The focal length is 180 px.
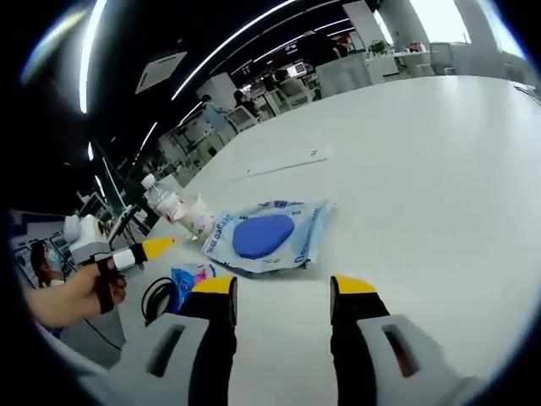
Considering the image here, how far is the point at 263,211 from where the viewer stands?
301 mm

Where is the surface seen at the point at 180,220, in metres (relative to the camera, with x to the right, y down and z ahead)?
(-0.177, 0.040, 0.284)

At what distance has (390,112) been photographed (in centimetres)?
35.7

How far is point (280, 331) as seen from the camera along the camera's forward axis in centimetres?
14.5

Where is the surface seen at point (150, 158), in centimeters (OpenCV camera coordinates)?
(-400.2, -122.1, 438.4)

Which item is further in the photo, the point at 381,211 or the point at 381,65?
the point at 381,65

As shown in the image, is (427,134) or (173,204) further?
(173,204)

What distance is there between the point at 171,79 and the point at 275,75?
2932mm

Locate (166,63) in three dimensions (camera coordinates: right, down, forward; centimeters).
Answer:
(-198.1, -236.7, 199.5)

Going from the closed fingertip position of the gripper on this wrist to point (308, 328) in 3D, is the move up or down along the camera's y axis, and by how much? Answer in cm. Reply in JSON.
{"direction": "down", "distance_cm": 6.9}

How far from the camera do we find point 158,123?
4.248m

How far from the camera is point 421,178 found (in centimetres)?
18.6

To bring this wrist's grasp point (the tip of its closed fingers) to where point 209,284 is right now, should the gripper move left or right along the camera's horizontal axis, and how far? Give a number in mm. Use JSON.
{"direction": "left", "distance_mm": 52}

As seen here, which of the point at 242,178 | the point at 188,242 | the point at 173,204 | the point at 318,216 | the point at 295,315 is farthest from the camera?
the point at 242,178

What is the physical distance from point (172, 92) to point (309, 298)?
5.644m

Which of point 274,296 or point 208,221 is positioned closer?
point 274,296

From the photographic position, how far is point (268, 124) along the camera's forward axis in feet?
2.902

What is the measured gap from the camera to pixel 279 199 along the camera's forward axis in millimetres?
320

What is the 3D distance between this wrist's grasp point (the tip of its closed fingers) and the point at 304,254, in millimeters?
54

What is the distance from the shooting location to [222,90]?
4.932m

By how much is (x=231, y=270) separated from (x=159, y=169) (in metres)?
5.742

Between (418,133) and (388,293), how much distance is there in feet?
0.971

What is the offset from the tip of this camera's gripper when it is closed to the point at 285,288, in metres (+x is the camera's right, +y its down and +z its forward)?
(-0.005, 0.046, 0.057)

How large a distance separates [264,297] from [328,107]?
664 mm

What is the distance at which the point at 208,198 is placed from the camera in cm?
51.5

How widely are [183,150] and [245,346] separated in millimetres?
5822

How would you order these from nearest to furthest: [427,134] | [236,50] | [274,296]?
[274,296] → [427,134] → [236,50]
